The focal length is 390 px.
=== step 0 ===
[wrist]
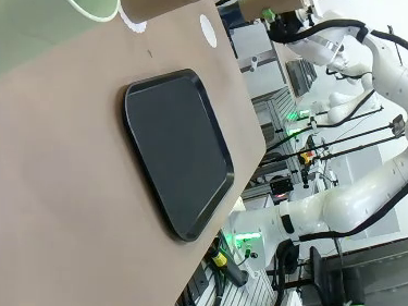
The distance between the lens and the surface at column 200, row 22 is 1012 millimeters.
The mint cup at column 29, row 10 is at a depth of 254 millimeters.
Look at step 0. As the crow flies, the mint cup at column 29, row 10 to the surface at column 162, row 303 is 403 millimeters.
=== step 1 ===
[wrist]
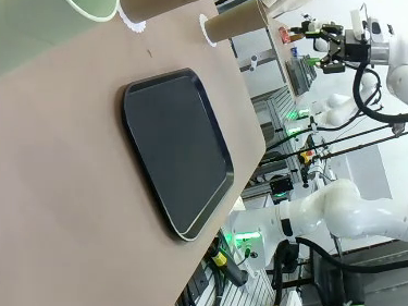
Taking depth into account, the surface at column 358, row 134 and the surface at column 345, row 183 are 1503 millimeters apart.
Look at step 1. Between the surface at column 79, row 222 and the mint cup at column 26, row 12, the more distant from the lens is the surface at column 79, row 222.
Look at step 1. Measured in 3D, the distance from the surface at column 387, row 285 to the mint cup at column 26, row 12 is 3878 millimeters.
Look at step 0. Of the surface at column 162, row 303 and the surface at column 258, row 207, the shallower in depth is the surface at column 162, row 303.
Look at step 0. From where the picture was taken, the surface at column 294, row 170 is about 2373 millimeters away.
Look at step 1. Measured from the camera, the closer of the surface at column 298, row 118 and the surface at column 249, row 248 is the surface at column 249, row 248.
